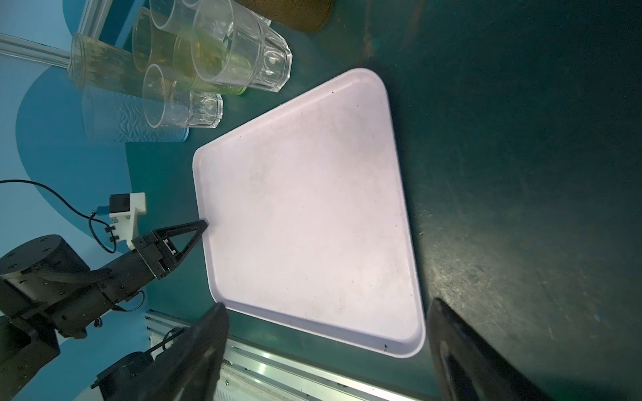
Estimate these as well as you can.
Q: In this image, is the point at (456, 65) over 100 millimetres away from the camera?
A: yes
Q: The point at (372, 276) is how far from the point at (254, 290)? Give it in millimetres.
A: That's roughly 214 millimetres.
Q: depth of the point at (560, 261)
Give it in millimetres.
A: The camera is 159 millimetres from the point at (560, 261).
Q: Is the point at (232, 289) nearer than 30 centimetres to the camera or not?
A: no
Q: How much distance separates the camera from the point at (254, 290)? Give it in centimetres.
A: Somewhere near 36.2 centimetres.
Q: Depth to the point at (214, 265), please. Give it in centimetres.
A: Close to 42.8 centimetres.
